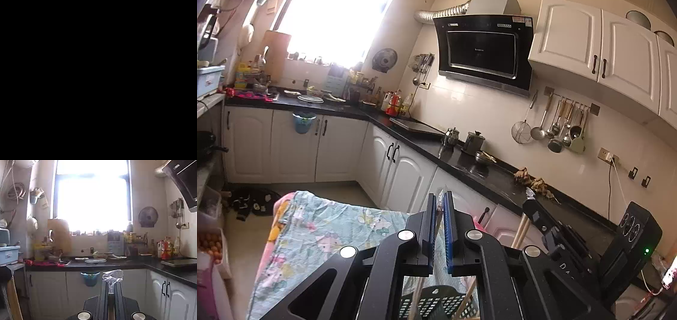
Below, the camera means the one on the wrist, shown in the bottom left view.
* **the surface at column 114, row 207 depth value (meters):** 2.2
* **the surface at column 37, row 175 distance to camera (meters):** 2.0
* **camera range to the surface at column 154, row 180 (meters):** 2.1
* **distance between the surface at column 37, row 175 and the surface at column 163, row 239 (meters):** 2.0
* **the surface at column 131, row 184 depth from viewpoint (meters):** 2.1
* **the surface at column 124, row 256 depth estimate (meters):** 2.0
